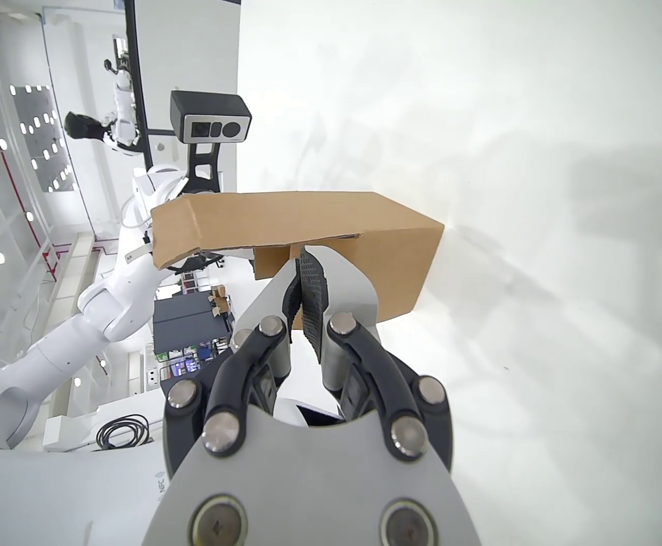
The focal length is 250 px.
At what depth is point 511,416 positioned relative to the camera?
0.493 feet

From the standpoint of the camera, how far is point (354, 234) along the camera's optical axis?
0.139 m

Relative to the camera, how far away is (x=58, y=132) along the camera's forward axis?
4.516m

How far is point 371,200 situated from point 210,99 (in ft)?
0.573

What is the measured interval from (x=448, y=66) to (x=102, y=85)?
694.3 centimetres

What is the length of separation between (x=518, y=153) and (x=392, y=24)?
0.495 ft

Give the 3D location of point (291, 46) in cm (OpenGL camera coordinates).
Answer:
(-3.7, 29.5, -32.3)

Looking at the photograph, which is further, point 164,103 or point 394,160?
point 164,103

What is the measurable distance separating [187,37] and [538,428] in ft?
3.171

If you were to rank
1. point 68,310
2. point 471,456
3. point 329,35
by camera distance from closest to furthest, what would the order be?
point 471,456 < point 329,35 < point 68,310

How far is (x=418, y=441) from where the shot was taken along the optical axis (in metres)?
0.053

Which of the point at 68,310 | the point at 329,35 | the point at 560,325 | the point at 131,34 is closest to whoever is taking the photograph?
the point at 560,325

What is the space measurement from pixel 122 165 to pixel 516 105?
22.143ft

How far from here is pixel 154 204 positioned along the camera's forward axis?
313mm

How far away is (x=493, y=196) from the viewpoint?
14.5 centimetres

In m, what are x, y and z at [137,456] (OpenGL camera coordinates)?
(-0.273, -0.293, -0.352)

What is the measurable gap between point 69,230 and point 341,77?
24.878 feet

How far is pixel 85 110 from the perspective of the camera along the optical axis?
14.969 ft

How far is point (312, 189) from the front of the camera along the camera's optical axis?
33.7cm

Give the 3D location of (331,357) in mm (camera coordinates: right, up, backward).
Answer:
(4, -32, -85)

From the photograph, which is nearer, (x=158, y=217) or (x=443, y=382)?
(x=158, y=217)

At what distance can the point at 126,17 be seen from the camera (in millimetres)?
538
